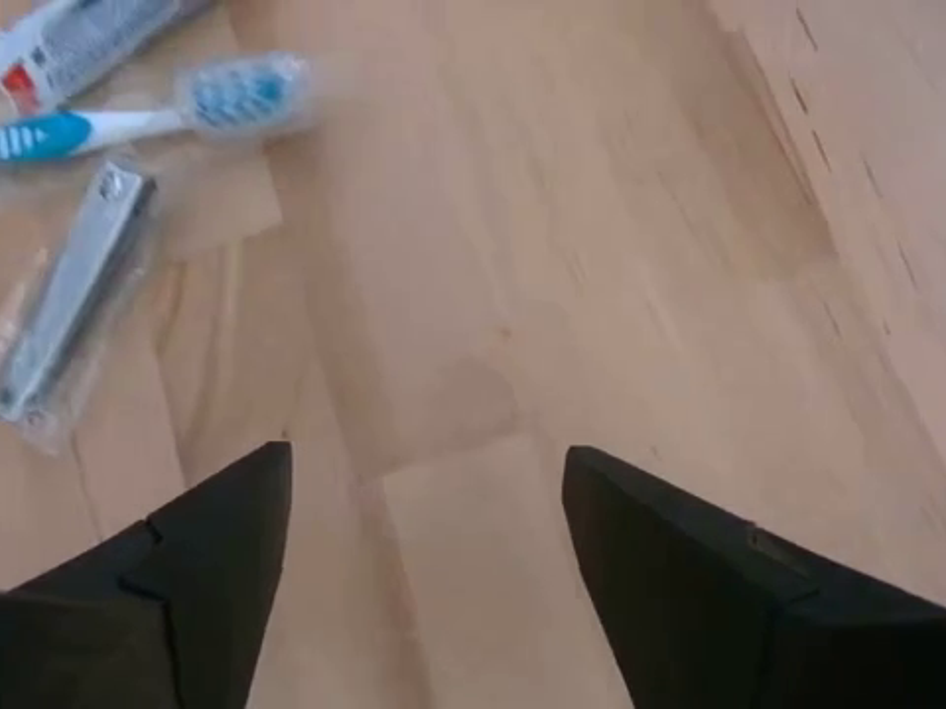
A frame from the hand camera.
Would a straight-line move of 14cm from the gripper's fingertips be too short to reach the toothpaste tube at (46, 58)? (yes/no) yes
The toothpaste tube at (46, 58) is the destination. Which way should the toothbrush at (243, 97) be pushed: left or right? left
